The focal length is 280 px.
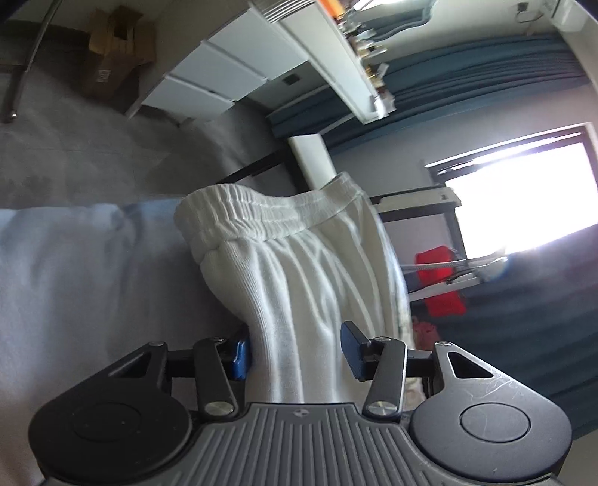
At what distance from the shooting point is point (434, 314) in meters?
1.328

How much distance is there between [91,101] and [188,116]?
42.5cm

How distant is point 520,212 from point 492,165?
13.67 inches

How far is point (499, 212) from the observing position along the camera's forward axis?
56.03 inches

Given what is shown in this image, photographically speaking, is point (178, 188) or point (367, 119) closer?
point (178, 188)

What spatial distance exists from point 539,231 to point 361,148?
4.302ft

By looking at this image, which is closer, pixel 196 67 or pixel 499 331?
pixel 196 67

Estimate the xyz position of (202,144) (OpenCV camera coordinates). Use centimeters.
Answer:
(-47.5, -51.8, 117.7)

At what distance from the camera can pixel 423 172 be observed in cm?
162.7

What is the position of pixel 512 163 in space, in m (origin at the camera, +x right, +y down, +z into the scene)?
(1.309, -0.569, 1.313)

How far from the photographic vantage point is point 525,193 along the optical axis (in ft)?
4.250

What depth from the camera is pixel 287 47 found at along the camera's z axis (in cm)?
76.5

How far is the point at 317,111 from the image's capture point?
1693 mm

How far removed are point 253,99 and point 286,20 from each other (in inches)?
41.16

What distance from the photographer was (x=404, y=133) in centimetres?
163.1

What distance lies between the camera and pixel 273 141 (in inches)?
70.80

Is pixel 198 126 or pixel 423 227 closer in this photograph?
pixel 198 126
